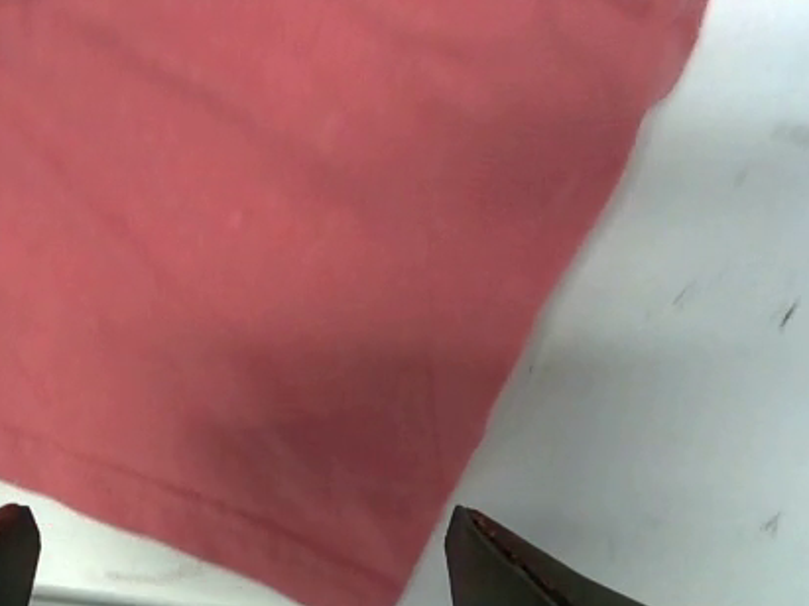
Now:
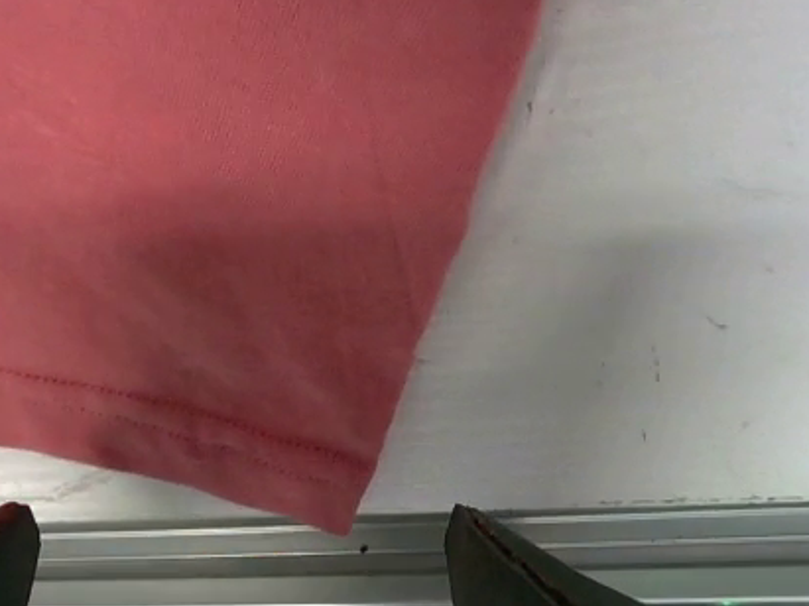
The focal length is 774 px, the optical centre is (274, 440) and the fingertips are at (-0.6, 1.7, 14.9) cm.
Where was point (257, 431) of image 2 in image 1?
[320, 549]
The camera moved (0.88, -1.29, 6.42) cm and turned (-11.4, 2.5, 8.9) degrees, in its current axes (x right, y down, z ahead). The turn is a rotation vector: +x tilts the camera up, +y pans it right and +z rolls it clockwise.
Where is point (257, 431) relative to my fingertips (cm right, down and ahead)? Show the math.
In image 1: (320, 549)
Lens distortion: small
Corrected for the turn = (320, 549) rotated by (11.4, -2.5, -8.9) degrees = (290, 389)
Parallax in y = 389 - 431 = -42 px
Pixels from centre = 389 - 440 = -51 px
Depth = (focal length * move down - pixels from centre * move ahead) / parallax = (774 * (-1.29) - (-51) * 6.42) / (-42) = (-998.46 - (-327.42)) / (-42) = -671.04 / (-42) = 16.0 cm
Right of the camera = (x - centre x) * depth / focal length = (257 - 274) * 16.0 / 774 = -0.4 cm
Down from the camera = (y - centre y) * depth / focal length = (431 - 440) * 16.0 / 774 = -0.2 cm
Offset = (right, down, depth) - fingertips = (-0.4, -0.2, 16.0) - (-0.6, 1.7, 14.9) = (0.2, -1.9, 1.1) cm
Between the fingers? no
